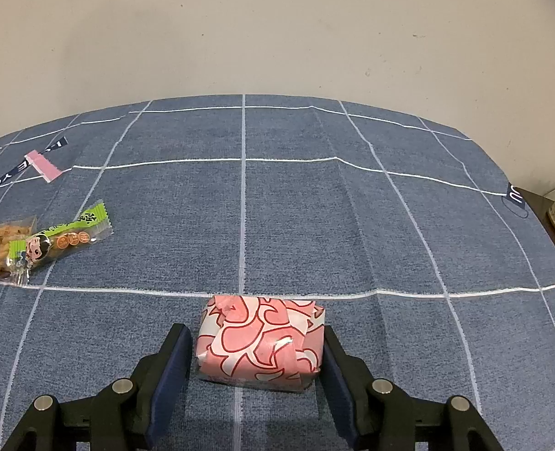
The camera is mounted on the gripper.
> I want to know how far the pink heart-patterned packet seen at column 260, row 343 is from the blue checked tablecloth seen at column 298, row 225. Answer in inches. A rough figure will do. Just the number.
4
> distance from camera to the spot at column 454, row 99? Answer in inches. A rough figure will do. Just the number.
13
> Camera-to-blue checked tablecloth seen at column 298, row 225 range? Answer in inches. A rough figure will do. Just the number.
7
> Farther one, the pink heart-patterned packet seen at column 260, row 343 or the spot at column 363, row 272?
spot at column 363, row 272
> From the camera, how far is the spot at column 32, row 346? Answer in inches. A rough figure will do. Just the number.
4
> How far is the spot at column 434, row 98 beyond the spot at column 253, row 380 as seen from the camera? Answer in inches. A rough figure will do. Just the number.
10
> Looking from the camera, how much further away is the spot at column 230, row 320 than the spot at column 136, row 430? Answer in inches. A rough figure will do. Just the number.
2
